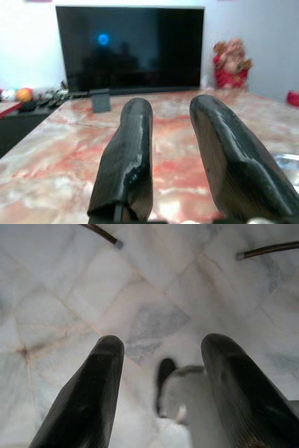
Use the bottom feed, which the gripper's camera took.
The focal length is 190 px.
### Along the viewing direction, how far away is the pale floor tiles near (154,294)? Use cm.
66.2 centimetres.

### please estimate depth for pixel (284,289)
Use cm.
66.4 centimetres.

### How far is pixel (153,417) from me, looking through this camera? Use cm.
64.7 centimetres.

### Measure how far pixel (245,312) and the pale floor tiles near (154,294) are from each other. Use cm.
32.1 centimetres.

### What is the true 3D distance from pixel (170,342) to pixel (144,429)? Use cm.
30.7 centimetres.

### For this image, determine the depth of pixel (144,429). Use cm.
64.6 centimetres.

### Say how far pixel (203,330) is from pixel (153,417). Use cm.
34.0 centimetres.

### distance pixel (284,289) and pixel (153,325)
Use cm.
47.5 centimetres.

